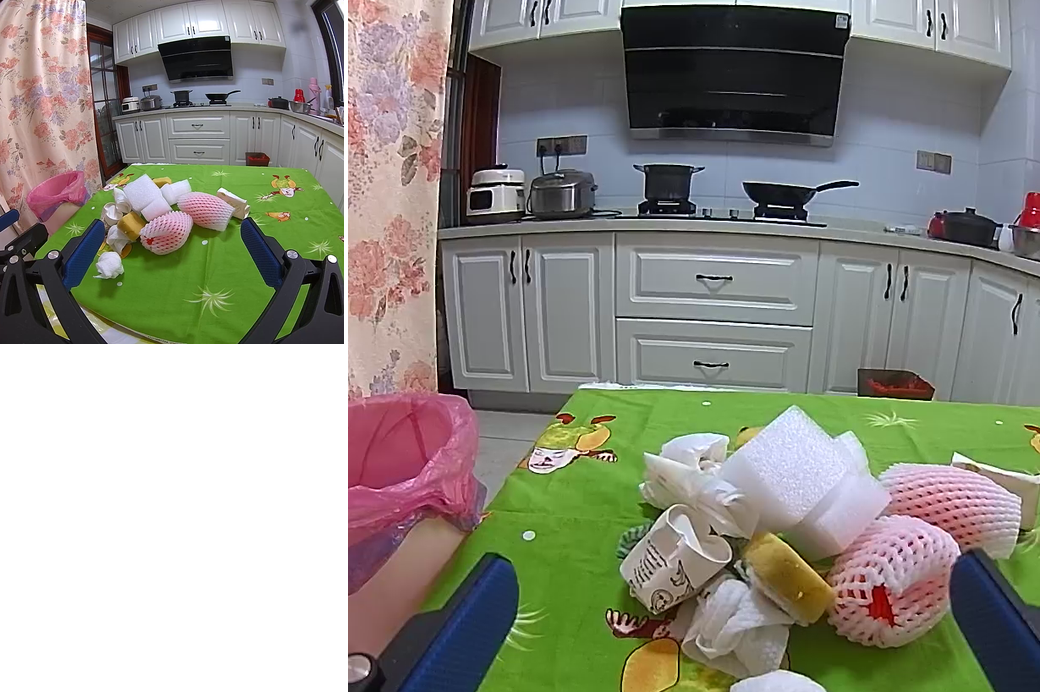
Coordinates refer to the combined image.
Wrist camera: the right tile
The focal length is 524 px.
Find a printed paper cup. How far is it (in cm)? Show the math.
Pixel: (672, 557)
Edges: (645, 533), (701, 589)
Span in the image = sqrt((701 - 645)**2 + (589 - 533)**2) = 79 px
True span ~ 5.0 cm
Distance = focal length * true span / span in the image = 524 * 5.0 / 79 = 33.2 cm
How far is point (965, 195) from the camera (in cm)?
217.9
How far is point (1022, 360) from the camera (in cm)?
139.2
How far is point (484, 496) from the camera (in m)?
0.433
